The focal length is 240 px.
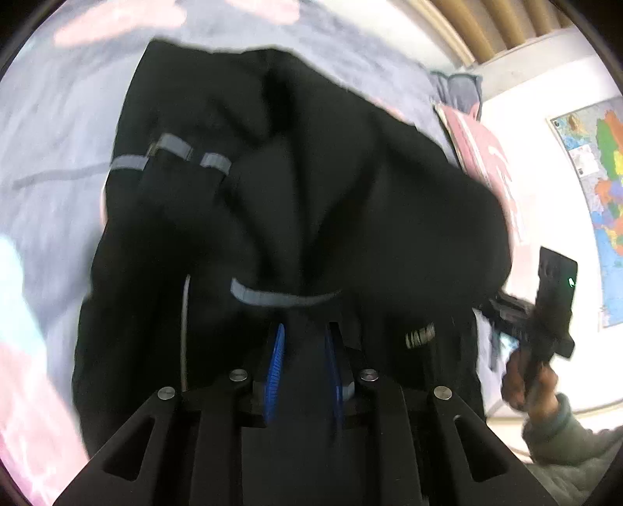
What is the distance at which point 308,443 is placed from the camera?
0.14 meters

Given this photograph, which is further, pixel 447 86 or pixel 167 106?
pixel 447 86

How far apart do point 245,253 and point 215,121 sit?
0.12m

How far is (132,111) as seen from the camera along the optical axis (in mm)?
129

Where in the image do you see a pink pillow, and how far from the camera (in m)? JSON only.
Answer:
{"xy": [483, 156], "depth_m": 0.552}

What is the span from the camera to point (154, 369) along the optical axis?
0.12 m

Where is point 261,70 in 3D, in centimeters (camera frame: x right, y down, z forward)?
(-5.1, -22.4, 20.6)

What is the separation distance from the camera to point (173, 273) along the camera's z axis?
0.14m

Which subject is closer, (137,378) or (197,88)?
(137,378)

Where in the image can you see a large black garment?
[312,195]

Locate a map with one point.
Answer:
(600, 187)

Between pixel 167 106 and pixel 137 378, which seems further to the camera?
pixel 167 106

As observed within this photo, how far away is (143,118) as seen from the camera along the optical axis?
134mm

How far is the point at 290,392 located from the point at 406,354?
0.15 meters

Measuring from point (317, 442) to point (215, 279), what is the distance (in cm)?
14.1

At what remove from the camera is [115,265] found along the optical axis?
11.2 cm

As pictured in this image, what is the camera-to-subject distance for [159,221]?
13.3 cm

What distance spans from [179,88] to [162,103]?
0.03m

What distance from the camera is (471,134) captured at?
565 millimetres

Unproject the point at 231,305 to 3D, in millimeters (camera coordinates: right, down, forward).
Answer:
(-50, 27, 155)
